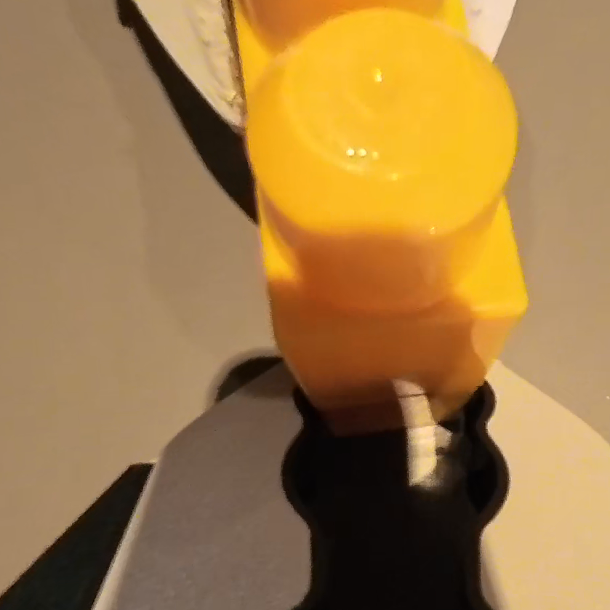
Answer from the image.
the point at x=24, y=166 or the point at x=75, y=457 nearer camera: point at x=75, y=457
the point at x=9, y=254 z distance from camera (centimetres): 17
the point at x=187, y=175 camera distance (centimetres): 17
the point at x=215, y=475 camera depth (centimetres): 9
